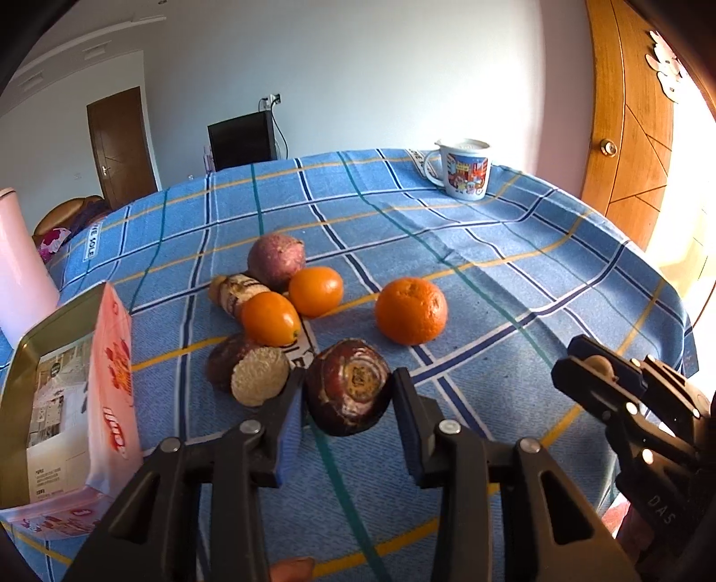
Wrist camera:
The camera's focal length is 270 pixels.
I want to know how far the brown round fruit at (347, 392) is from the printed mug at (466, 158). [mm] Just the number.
409

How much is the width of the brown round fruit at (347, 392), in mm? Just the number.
38

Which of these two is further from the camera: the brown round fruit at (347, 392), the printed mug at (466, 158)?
printed mug

